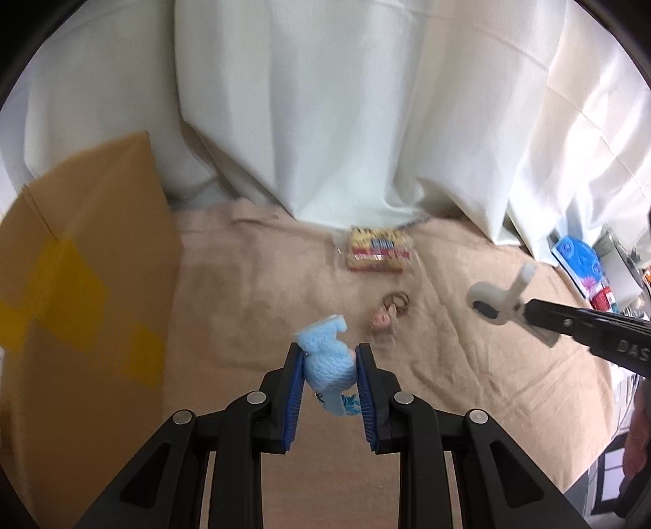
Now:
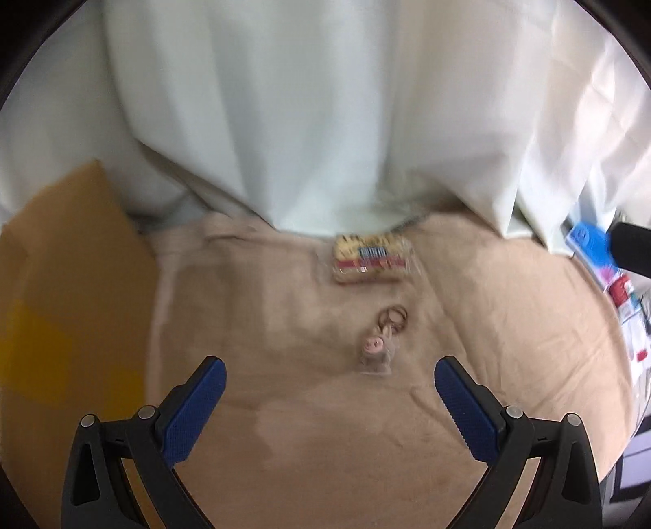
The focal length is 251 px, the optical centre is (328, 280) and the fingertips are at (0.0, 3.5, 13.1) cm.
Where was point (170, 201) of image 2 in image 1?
[198, 184]
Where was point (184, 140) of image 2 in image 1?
[229, 127]
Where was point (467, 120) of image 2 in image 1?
[470, 141]
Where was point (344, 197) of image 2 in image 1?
[358, 195]
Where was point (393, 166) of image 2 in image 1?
[402, 173]
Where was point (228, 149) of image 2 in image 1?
[264, 142]
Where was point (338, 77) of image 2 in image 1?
[367, 91]
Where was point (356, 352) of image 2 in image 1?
[364, 327]
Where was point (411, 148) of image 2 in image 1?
[419, 159]
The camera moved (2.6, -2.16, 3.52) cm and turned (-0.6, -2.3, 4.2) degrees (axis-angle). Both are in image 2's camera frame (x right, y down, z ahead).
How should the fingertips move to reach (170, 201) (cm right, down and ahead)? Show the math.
Match in image 1: (198, 184)
Lens distortion: too large to triangulate
Depth ≈ 23.8 cm
Right of the camera ≈ -18.3 cm
Down from the camera ≈ -9.2 cm
Offset = (right, down, depth) - fingertips = (-18.3, -9.2, 23.8) - (0.0, 3.5, 13.1) = (-18.3, -12.7, 10.7) cm
Between the fingers? no
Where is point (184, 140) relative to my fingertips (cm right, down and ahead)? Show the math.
Match in image 1: (229, 127)
Lens distortion: too large to triangulate
Depth ≈ 17.8 cm
Right of the camera ≈ -13.4 cm
Down from the camera ≈ -13.1 cm
Offset = (right, down, depth) - fingertips = (-13.4, -13.1, 17.8) - (0.0, 3.5, 13.1) = (-13.4, -16.6, 4.7) cm
Between the fingers? no
